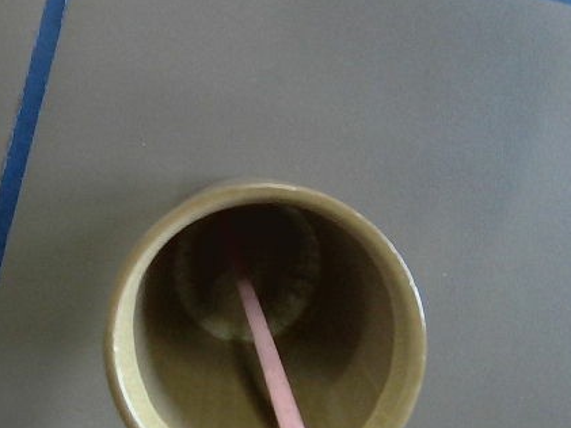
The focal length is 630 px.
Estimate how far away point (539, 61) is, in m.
0.279
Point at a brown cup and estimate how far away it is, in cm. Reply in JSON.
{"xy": [189, 411], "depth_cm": 19.9}
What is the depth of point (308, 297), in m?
0.279
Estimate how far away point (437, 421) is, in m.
0.292
